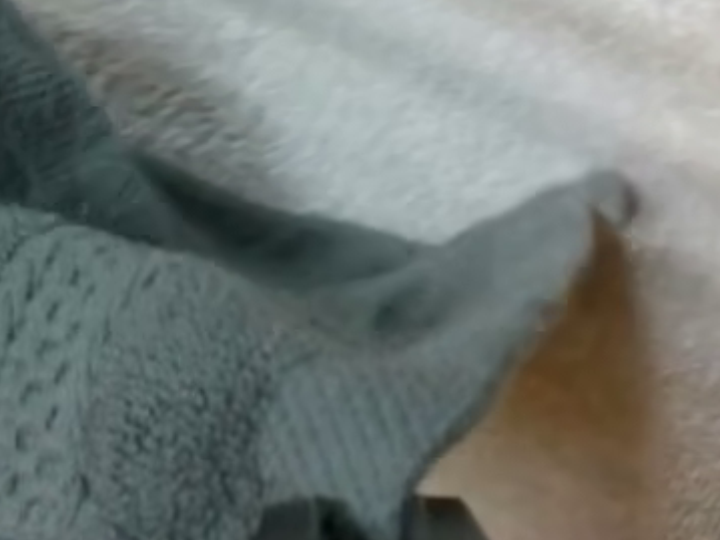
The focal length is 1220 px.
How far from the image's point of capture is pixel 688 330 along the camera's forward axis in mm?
369

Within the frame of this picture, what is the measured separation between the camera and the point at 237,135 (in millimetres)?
402

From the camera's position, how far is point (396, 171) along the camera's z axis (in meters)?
0.391

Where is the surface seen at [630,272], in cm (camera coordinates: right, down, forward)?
(8.1, 0.1, 37.4)

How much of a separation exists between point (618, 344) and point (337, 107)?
0.380ft

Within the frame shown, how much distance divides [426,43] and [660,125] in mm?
77

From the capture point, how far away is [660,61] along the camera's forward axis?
0.379m

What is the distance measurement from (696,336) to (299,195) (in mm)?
130

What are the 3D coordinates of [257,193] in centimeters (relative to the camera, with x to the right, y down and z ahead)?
(-3.3, -2.5, 39.9)

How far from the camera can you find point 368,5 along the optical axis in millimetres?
399

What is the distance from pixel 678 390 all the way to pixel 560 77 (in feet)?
0.334

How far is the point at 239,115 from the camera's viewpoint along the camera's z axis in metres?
0.403

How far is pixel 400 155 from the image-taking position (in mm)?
391

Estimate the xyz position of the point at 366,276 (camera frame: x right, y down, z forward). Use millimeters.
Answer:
(2, 2, 356)

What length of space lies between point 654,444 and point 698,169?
8.3cm

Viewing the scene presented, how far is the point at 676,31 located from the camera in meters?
0.378

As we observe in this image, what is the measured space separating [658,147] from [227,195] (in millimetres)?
135

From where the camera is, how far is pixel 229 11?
40.7cm
